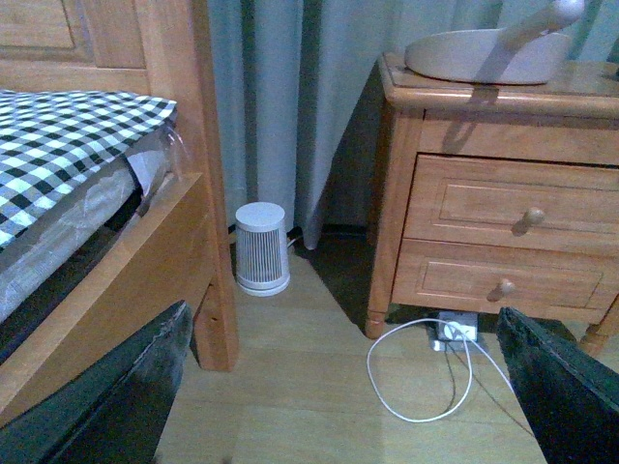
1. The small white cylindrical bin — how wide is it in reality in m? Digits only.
0.117
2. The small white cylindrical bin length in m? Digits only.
0.219
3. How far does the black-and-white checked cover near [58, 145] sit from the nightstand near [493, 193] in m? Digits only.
0.546
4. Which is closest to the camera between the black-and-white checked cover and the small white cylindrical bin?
black-and-white checked cover
